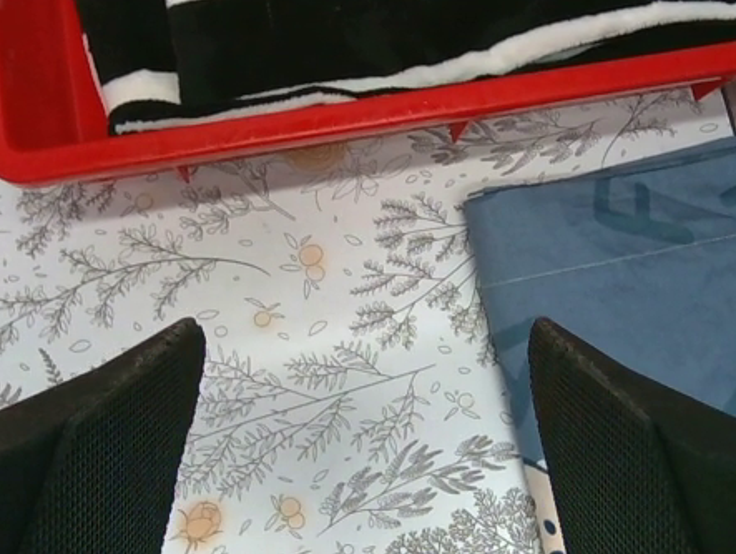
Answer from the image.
> Give the depth of the surface at (618, 350) relative to the camera. Give it in cm. Just the number.
32.7
> Give the depth of the surface at (524, 243) relative to the camera. Give it in cm. Just the number.
33.4
> Give the depth of the surface at (429, 455) relative to the camera. Give it in cm. Just the number.
34.7
> Give the depth of the surface at (122, 40) relative to the camera. Give it in cm. Just the number.
32.3
